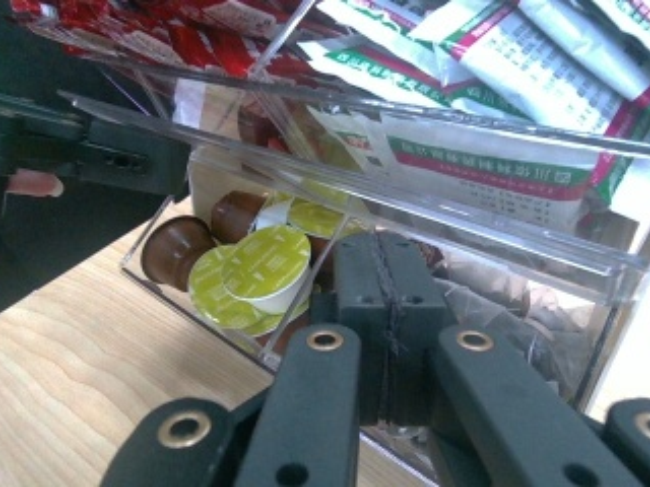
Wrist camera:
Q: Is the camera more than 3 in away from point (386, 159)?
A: yes
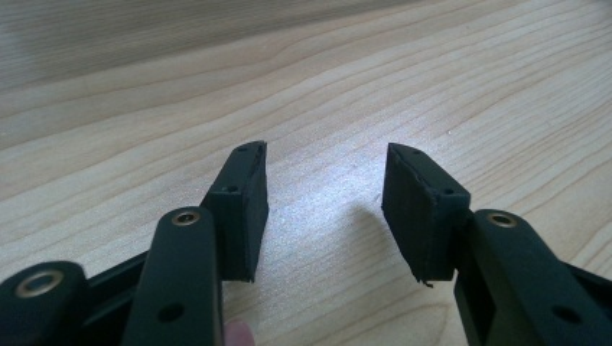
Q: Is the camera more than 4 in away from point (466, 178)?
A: yes
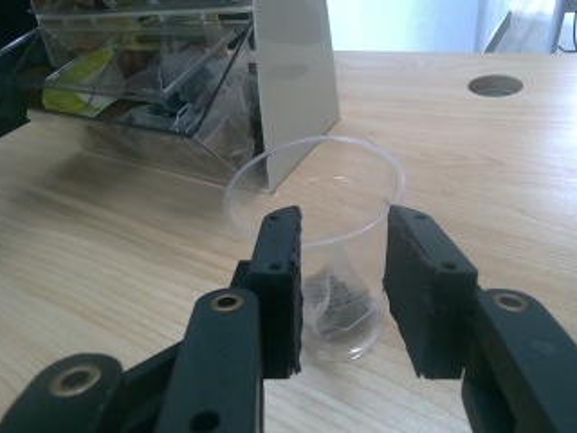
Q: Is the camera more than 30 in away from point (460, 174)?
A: no
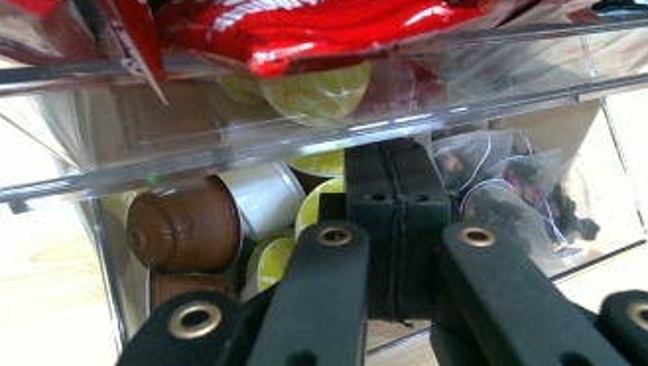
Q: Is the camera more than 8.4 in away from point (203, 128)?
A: no
